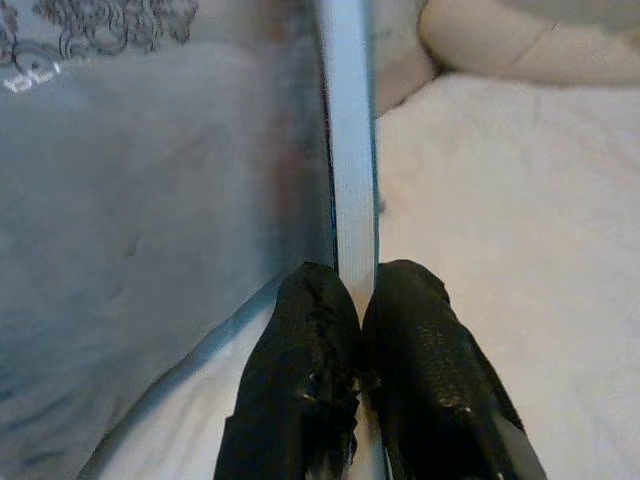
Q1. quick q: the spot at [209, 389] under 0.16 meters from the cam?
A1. no

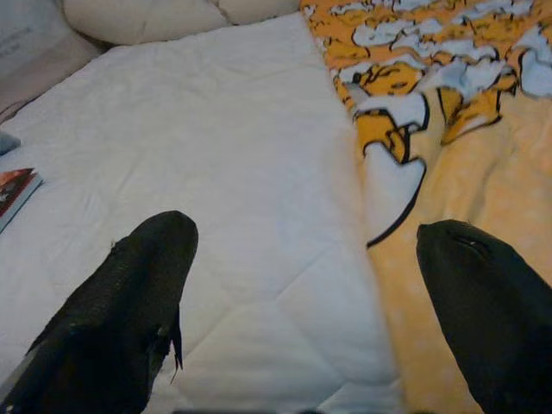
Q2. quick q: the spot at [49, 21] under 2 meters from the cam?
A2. yes

